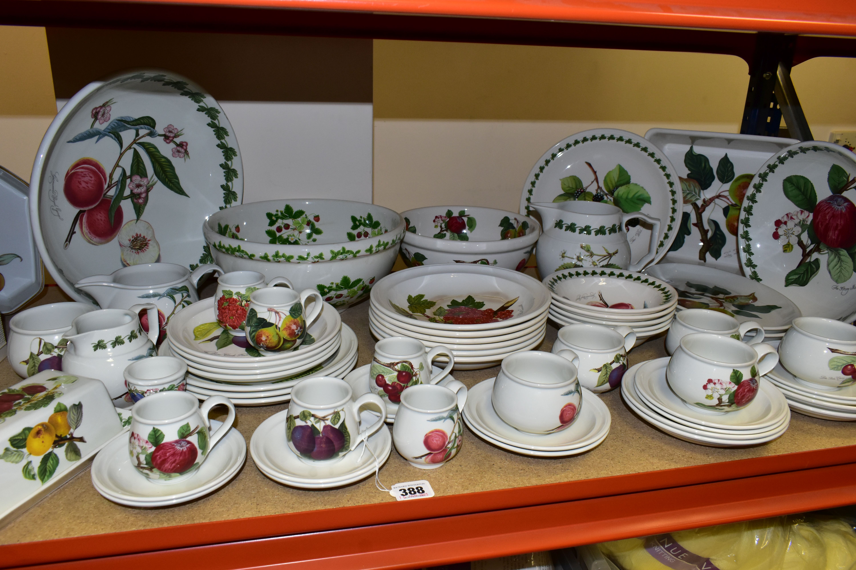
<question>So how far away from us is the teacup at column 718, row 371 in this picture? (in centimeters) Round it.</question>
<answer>Estimated at 80 centimeters.</answer>
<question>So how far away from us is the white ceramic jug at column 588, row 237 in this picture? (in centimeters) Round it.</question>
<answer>Estimated at 107 centimeters.</answer>
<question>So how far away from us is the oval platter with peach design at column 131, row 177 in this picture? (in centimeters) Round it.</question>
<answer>Estimated at 103 centimeters.</answer>
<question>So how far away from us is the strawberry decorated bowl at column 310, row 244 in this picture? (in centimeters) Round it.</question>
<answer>Estimated at 103 centimeters.</answer>
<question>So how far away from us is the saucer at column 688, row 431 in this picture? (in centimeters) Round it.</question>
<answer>Estimated at 80 centimeters.</answer>
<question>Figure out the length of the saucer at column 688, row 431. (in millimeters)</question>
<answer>About 165 millimeters, I think.</answer>
